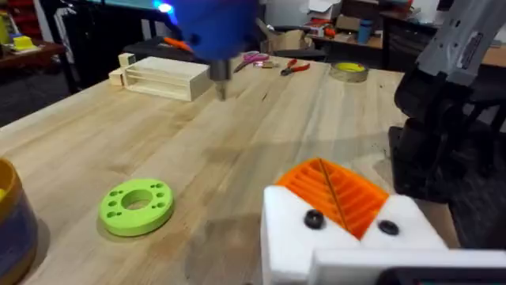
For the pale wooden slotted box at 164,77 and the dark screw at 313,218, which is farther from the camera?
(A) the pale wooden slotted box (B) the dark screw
A
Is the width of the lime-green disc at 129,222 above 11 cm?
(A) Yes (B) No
B
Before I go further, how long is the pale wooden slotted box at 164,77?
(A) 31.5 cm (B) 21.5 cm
B
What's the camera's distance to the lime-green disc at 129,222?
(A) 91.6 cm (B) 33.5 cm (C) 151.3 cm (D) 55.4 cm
B
